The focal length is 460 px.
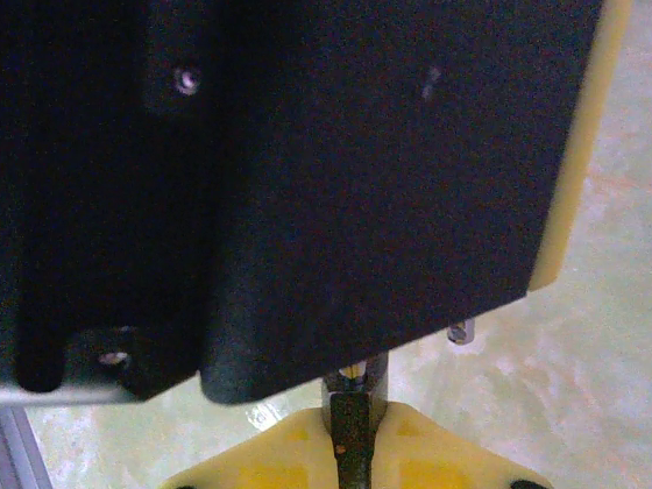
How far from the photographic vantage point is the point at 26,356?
3.7cm

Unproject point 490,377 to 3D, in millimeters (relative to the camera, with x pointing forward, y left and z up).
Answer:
(151, -56, -45)

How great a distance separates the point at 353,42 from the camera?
0.118ft

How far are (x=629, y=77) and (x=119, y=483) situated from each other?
26.3 centimetres

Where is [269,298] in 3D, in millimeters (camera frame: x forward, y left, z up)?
(39, 5, -5)

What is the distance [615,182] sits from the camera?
15.4 centimetres

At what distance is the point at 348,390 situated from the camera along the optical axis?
0.079 meters

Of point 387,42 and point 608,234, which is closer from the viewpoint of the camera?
point 387,42

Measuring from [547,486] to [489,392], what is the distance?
9.3 cm

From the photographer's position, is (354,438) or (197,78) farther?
(354,438)

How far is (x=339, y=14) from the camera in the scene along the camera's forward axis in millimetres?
35

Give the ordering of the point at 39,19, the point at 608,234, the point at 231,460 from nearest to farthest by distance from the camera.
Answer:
the point at 39,19 < the point at 231,460 < the point at 608,234

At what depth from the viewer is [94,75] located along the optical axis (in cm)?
3.4

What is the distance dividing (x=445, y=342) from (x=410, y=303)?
124 mm

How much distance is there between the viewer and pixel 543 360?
5.75 inches

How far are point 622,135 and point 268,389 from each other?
170 mm

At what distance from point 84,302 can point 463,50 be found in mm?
39

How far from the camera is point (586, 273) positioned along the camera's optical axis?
149 mm

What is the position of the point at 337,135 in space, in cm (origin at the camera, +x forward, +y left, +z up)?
(3.7, -0.1, 0.9)

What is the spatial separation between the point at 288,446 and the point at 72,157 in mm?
58

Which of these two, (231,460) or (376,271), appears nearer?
(376,271)

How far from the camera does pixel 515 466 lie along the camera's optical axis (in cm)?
6.6

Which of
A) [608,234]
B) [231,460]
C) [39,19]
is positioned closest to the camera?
[39,19]
